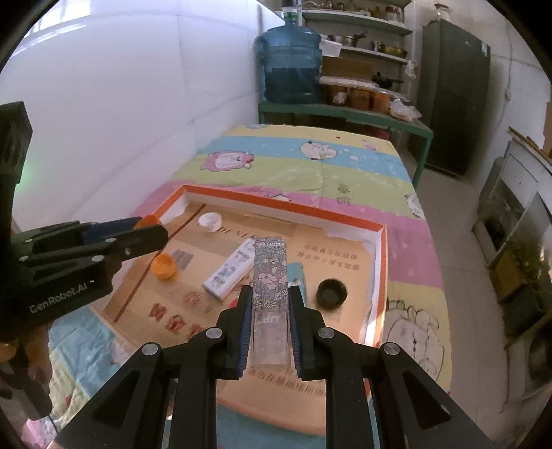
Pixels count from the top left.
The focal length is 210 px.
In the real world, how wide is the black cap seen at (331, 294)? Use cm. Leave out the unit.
3

